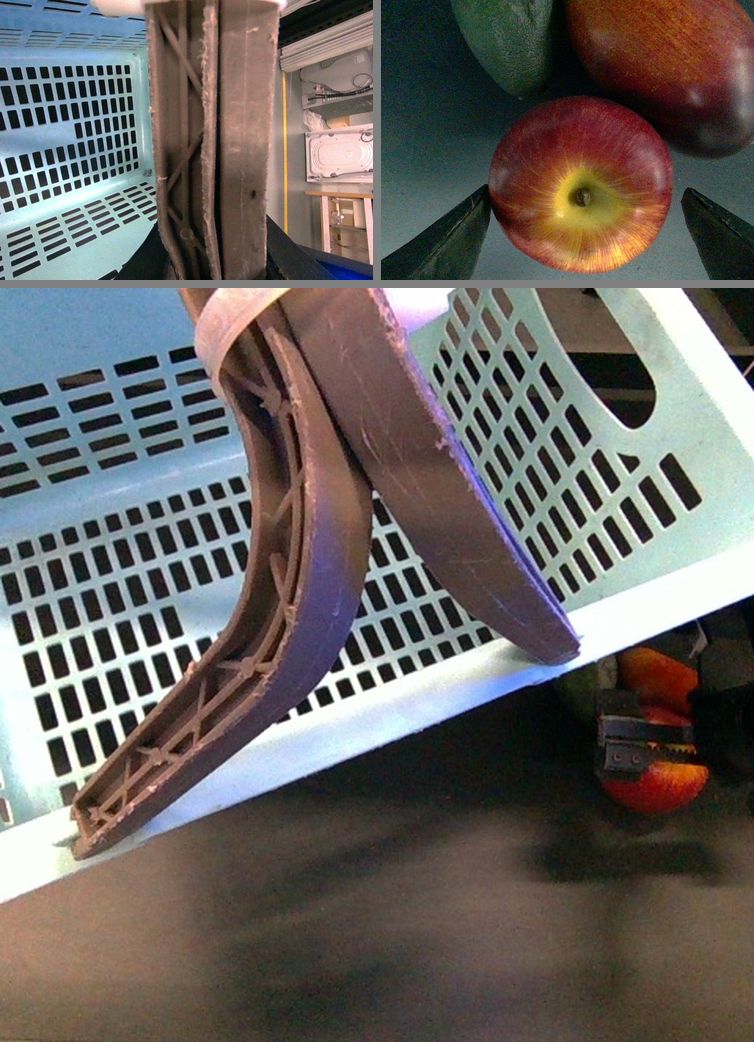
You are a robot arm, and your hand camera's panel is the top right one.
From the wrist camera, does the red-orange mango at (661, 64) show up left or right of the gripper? Right
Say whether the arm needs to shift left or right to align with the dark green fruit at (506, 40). Left
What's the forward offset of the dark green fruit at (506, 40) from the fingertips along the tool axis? 3.0 cm
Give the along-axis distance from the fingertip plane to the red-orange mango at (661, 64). 1.6 cm
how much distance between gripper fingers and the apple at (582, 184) 1.9 cm
